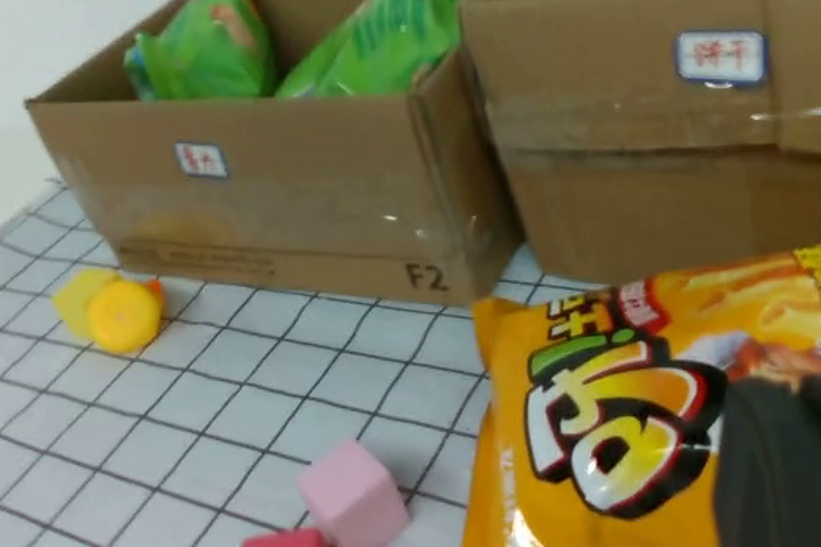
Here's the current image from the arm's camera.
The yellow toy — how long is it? 2.9 inches
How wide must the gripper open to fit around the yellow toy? 1.9 inches
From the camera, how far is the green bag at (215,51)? 26.3 inches
